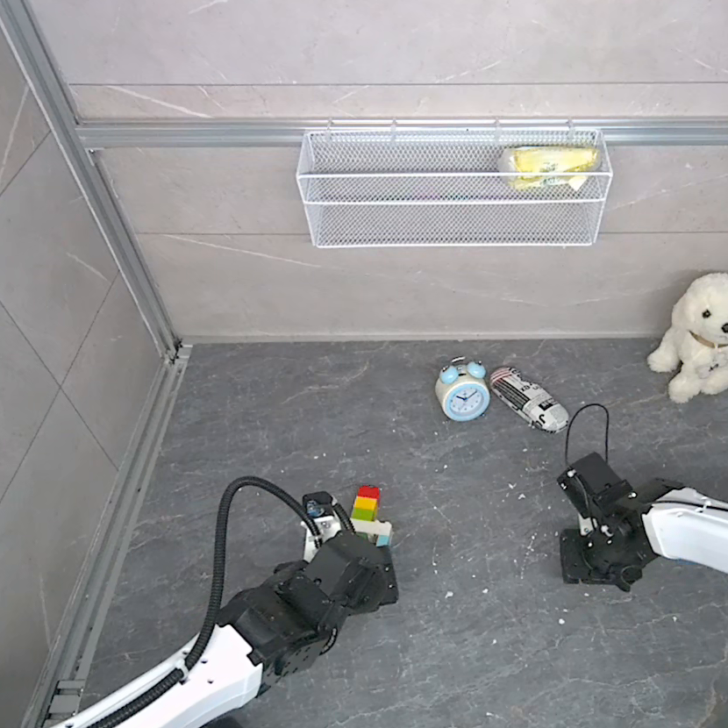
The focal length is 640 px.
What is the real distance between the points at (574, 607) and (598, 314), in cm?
57.1
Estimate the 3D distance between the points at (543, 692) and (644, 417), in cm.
50.2
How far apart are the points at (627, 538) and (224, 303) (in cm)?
86.7
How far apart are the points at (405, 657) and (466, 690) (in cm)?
9.0
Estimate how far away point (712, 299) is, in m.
1.014
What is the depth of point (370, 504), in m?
0.970
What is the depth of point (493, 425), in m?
1.107
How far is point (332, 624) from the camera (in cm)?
63.5
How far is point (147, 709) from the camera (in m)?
0.482
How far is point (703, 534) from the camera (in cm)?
59.5
